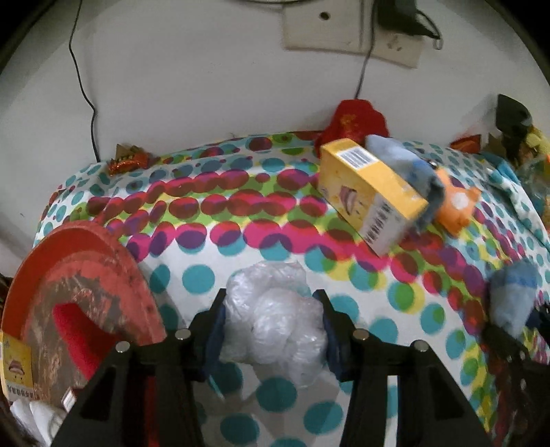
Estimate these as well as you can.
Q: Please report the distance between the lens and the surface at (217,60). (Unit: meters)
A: 0.161
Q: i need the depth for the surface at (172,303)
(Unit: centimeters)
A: 13.6
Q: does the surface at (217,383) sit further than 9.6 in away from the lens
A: nope
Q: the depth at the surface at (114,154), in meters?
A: 0.234
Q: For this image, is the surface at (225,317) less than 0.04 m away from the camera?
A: nope
